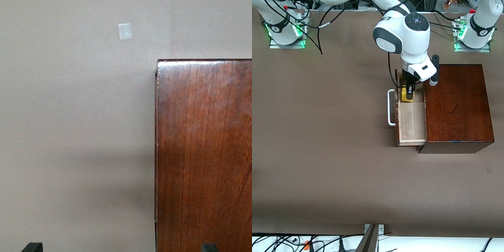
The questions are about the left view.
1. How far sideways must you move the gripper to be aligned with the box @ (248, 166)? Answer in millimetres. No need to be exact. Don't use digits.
Right: one hundred sixty-two millimetres
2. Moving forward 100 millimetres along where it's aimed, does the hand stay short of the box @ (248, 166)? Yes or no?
Yes
